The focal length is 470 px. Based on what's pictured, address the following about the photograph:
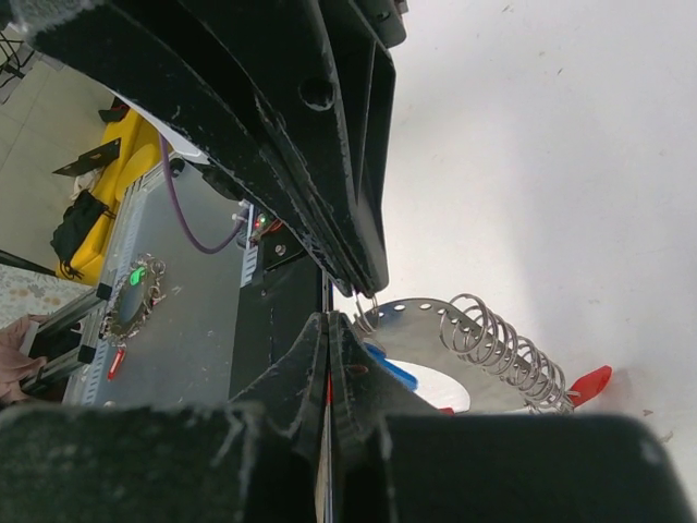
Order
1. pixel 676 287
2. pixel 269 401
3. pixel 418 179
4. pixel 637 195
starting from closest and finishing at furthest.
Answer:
pixel 269 401 → pixel 676 287 → pixel 637 195 → pixel 418 179

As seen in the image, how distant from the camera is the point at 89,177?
2707mm

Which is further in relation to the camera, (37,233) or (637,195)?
(37,233)

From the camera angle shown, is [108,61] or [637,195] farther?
[637,195]

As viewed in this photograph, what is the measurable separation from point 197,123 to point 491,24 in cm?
50.6

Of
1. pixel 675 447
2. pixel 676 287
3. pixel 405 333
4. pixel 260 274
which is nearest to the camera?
pixel 405 333

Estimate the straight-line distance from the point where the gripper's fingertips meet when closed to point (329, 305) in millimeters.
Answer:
343

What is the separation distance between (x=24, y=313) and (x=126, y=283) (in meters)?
1.886

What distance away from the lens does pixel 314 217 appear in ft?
0.451

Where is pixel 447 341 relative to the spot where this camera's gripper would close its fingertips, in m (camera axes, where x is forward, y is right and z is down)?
(0.038, 0.045, 0.013)

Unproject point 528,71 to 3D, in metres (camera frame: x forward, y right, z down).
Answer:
(0.457, 0.173, -0.183)

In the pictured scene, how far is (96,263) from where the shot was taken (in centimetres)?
230.9

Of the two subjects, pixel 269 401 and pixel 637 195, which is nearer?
pixel 269 401

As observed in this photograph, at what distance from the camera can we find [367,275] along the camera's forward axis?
6.19 inches

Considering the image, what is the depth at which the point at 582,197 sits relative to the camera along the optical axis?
368mm

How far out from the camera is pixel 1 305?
2.182 meters

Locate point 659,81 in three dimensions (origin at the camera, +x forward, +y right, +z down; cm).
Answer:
(37.0, 24.1, -14.0)

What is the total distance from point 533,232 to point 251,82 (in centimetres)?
32.5

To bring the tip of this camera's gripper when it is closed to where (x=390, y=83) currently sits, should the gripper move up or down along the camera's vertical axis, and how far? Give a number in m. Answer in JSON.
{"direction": "up", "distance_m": 0.080}

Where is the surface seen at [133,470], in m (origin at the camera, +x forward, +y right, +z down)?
(0.030, -0.014, 0.014)

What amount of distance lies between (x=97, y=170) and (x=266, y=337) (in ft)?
8.781

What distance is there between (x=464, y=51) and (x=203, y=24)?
50.0cm

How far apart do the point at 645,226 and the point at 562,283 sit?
6.6 cm

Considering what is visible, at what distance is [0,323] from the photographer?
7.048ft

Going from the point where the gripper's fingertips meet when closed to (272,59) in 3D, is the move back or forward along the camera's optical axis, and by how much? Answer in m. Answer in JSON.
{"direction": "back", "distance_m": 0.052}

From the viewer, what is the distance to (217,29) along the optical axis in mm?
90

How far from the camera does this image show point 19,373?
892 millimetres
